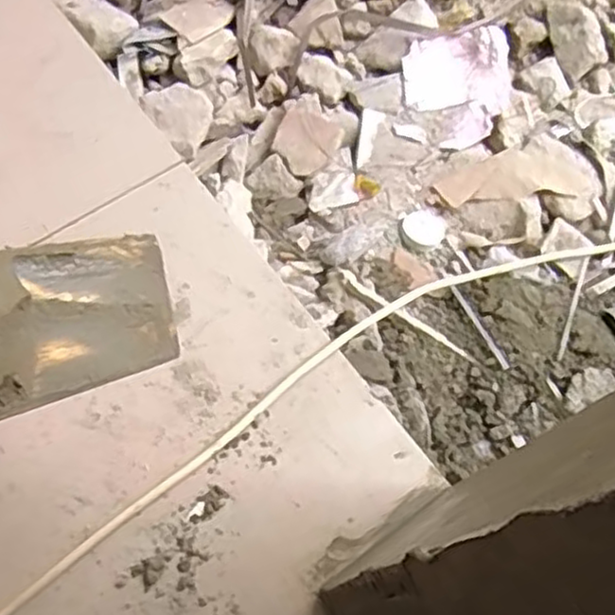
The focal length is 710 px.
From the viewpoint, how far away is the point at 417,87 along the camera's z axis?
77.7 cm

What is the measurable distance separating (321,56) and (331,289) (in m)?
0.28

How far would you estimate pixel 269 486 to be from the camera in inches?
20.57

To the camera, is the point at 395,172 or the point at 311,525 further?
the point at 395,172

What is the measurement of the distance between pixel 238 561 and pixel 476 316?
0.32m

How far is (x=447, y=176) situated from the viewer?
0.74 m

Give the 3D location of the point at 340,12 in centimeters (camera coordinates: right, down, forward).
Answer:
(3.2, -31.2, 78.7)

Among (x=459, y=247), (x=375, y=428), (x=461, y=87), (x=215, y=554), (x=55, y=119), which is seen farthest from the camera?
(x=461, y=87)

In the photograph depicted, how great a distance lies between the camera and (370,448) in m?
0.55

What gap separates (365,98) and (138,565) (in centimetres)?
52.6

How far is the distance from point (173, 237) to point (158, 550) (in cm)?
25.9

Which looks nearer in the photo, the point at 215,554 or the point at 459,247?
the point at 215,554

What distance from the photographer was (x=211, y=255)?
23.77 inches

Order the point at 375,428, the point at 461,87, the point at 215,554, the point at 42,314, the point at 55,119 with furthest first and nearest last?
the point at 461,87, the point at 55,119, the point at 375,428, the point at 215,554, the point at 42,314

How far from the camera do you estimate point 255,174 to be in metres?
0.74

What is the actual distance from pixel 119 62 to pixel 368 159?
0.28 meters

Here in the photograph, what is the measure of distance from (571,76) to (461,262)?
263 millimetres

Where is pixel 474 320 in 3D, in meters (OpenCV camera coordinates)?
(0.150, 0.013, 0.667)

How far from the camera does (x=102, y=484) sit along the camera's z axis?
504mm

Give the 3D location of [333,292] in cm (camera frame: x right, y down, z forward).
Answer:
(2.2, -1.3, 65.7)

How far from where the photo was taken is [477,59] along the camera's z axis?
779mm

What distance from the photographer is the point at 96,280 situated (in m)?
0.34

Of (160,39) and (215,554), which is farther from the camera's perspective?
(160,39)
